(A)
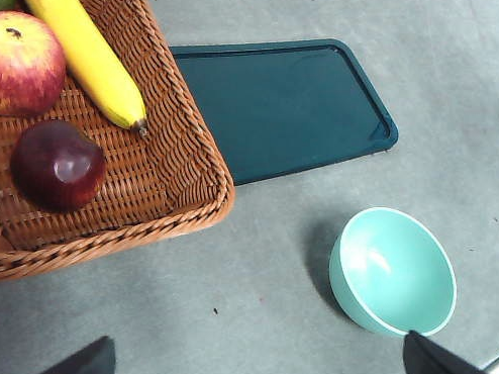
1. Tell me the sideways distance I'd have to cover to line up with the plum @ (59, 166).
Left: 13.5 cm.
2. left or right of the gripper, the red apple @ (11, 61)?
Left.
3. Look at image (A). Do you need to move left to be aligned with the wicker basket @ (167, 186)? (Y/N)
Y.
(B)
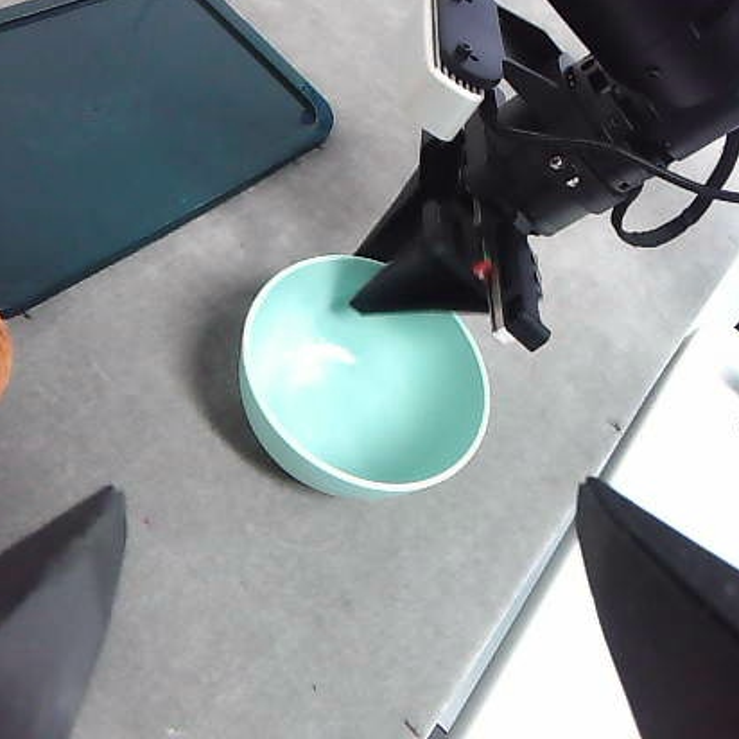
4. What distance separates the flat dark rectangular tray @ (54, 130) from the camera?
Approximately 43.6 cm.
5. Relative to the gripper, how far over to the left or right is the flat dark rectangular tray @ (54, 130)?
Left: 16.1 cm.
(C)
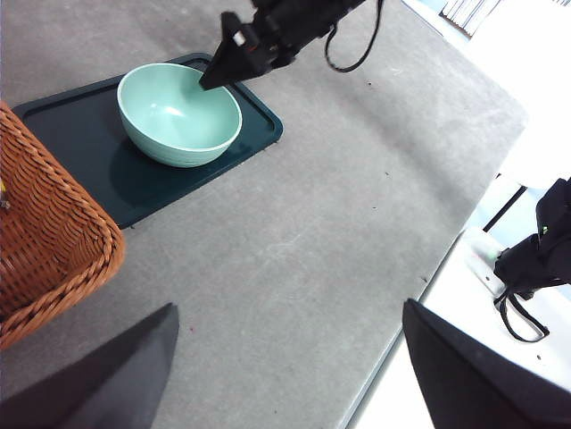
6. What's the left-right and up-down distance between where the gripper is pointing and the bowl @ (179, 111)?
Left: 13.1 cm; up: 1.9 cm.
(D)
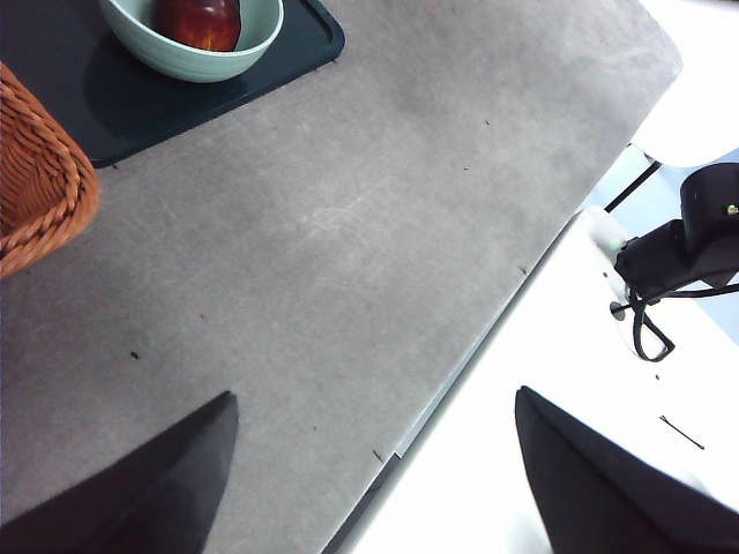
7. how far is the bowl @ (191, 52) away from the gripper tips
Approximately 29.3 cm.
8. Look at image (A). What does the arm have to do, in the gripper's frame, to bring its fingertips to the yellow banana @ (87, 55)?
Left: 14.2 cm; up: 7.8 cm; forward: 29.7 cm.
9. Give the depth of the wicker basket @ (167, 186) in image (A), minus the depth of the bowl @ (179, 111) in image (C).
-7.3 cm.
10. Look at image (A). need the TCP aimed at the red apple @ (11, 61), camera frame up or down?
Up.
